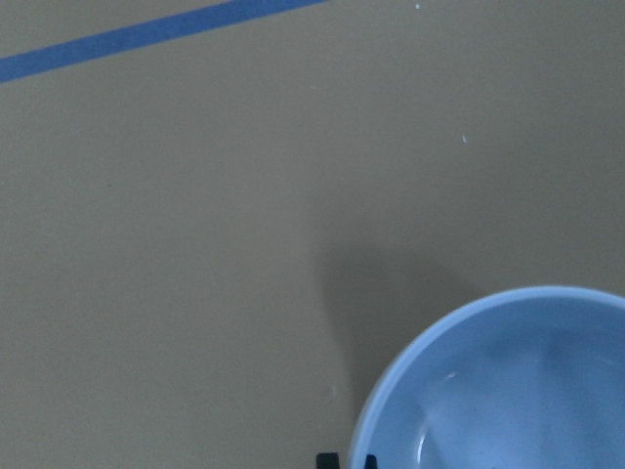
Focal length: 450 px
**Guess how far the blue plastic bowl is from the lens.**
7.1 inches

